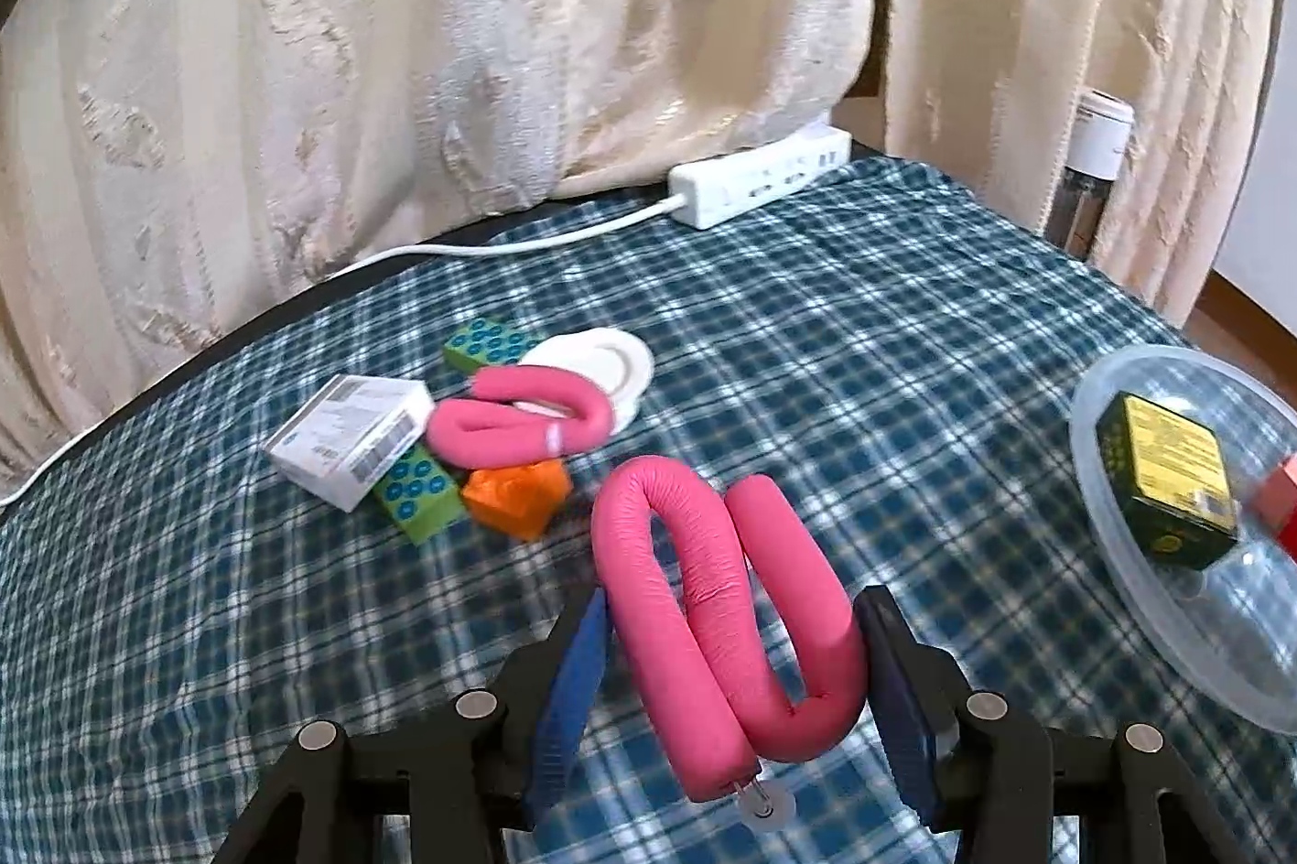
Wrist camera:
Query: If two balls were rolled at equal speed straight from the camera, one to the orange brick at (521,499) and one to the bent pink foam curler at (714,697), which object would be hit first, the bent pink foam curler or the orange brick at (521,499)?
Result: the bent pink foam curler
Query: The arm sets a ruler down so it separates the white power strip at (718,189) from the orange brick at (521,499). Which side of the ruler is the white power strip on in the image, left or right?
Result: right
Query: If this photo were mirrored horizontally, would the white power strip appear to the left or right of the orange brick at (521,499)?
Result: left
